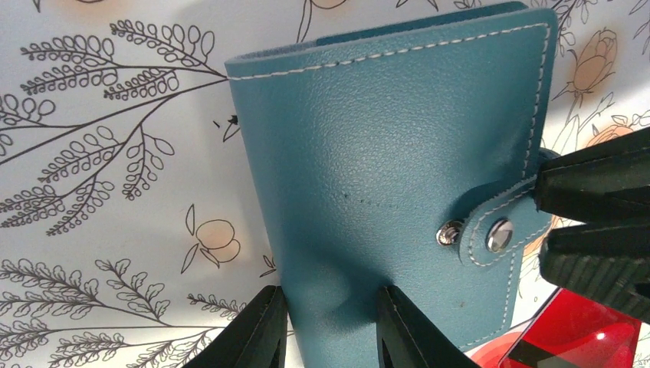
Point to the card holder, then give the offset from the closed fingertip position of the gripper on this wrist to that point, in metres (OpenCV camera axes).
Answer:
[384, 153], offset (0.011, -0.041, -0.022)

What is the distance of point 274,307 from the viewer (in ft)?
0.267

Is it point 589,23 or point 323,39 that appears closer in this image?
point 323,39

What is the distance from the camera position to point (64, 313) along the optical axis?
0.265 ft

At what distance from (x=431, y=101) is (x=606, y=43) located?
0.260 feet

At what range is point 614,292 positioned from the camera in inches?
2.75

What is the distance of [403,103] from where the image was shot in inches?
2.72

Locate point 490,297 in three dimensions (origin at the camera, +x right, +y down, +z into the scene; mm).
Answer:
(53, 37, 106)

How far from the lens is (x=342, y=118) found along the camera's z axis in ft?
0.219

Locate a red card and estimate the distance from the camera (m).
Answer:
(583, 337), 0.168 m

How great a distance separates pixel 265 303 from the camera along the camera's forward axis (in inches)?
3.15

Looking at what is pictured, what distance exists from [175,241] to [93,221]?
0.060 feet

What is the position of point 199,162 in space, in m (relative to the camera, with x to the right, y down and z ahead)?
(-0.030, -0.005, 0.078)

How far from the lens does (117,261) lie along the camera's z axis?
0.263 ft

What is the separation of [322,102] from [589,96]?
101 millimetres

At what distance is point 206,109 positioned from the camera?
7.4cm

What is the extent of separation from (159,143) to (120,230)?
0.076ft

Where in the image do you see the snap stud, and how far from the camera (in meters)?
(450, 232), 0.088 meters

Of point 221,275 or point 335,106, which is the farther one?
point 221,275
